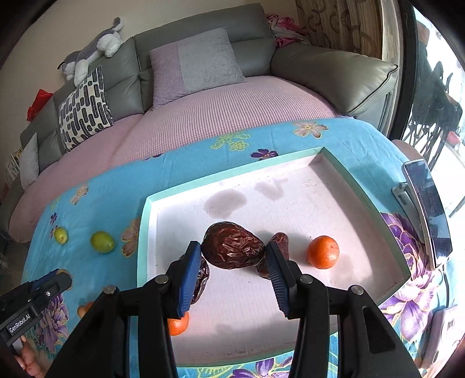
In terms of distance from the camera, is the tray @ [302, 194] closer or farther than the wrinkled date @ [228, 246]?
farther
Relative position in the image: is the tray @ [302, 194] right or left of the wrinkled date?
right
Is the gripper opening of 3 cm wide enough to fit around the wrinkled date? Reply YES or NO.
NO.
